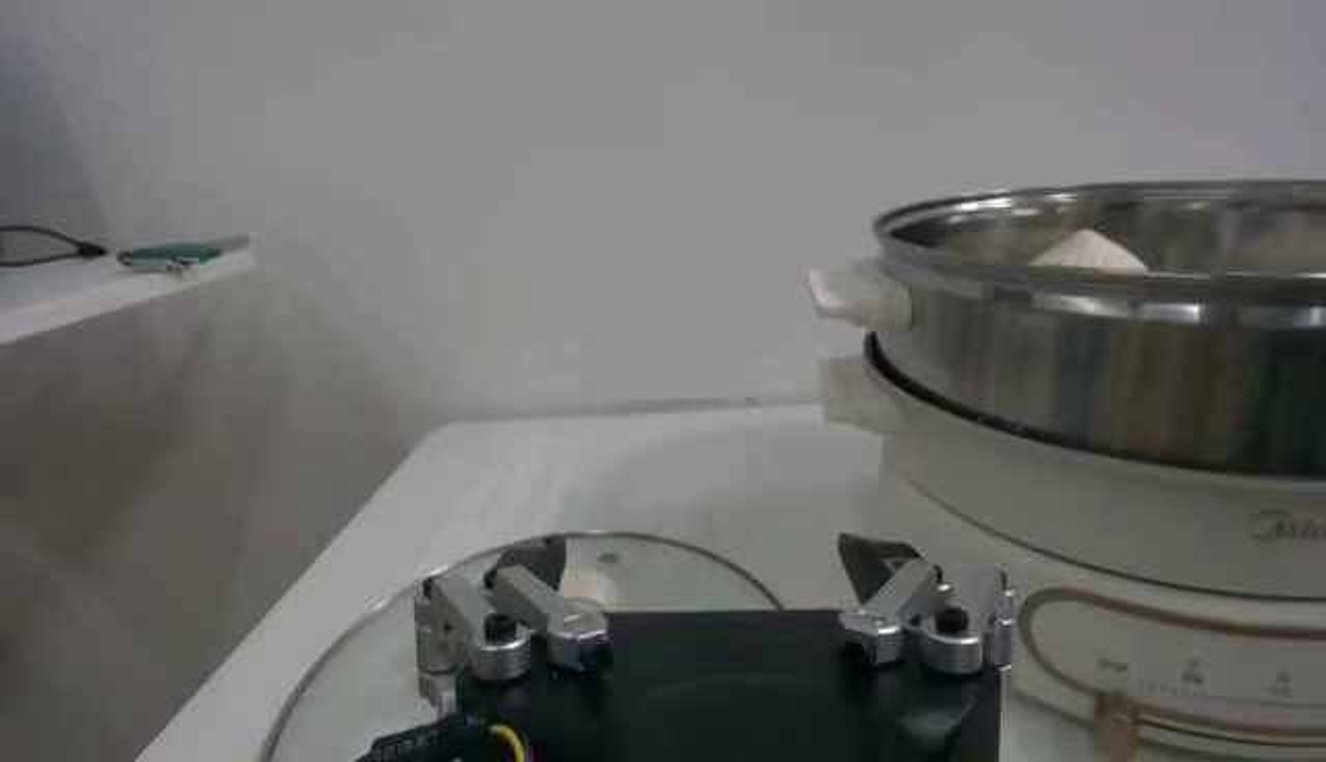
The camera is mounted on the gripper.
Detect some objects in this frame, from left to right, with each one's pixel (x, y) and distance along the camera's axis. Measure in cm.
1. white electric cooker: [1179, 607]; 26.4 cm
2. stainless steel steamer pot: [1213, 357]; 23.2 cm

